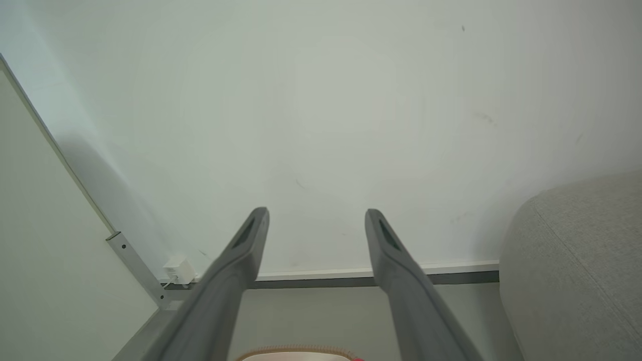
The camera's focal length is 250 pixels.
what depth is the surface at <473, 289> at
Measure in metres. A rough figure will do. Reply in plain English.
The camera is separated from the surface at <473, 289> by 0.64 metres.
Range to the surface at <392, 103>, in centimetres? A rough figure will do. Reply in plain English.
The estimated depth of the surface at <392, 103> from the camera is 50 centimetres.
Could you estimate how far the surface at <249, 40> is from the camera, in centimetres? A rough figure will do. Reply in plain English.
The z-distance from the camera to the surface at <249, 40> is 51 centimetres.
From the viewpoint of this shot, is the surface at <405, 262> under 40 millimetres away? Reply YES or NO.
NO.
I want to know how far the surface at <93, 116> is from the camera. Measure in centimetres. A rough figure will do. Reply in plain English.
The camera is separated from the surface at <93, 116> by 73 centimetres.
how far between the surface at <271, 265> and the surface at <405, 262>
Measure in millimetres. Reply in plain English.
The straight-line distance between the surface at <271, 265> and the surface at <405, 262> is 817 millimetres.
